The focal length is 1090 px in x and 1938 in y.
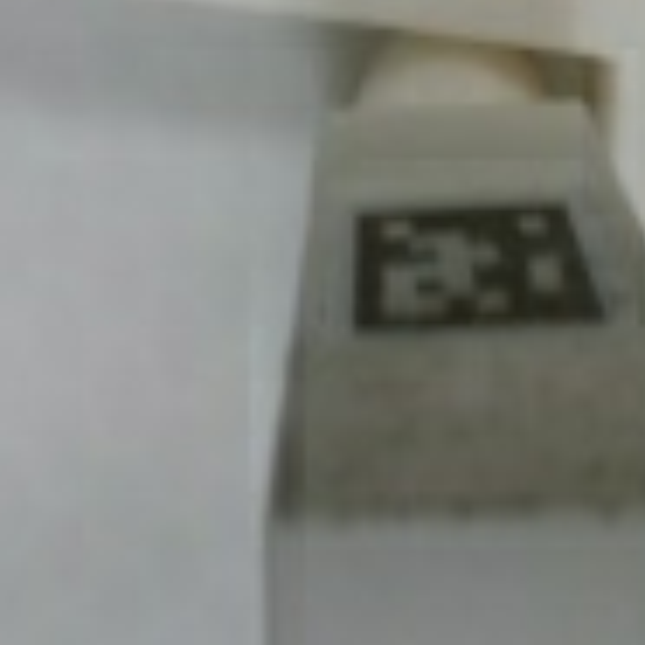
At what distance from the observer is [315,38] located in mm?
157

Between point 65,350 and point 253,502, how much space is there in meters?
0.03

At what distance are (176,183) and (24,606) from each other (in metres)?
0.05

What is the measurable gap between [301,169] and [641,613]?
101 mm

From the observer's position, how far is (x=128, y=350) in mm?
169

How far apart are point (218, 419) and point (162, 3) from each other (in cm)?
3.6

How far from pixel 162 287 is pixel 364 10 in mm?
50

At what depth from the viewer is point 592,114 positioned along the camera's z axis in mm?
130

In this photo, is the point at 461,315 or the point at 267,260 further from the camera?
the point at 267,260

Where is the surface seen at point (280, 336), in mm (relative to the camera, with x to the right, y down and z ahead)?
(-6, 1, 166)

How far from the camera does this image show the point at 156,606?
176 mm

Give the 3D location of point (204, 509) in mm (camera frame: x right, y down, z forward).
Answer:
(-18, 16, 172)

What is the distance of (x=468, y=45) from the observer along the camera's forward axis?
13.4cm

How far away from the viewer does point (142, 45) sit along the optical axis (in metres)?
0.16

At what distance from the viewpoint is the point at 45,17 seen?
0.530 ft

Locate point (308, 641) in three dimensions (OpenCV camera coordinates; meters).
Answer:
(-0.001, 0.011, 0.066)

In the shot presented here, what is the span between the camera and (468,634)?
6.6 centimetres

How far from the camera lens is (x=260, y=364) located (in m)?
0.17

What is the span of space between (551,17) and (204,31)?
0.06 meters
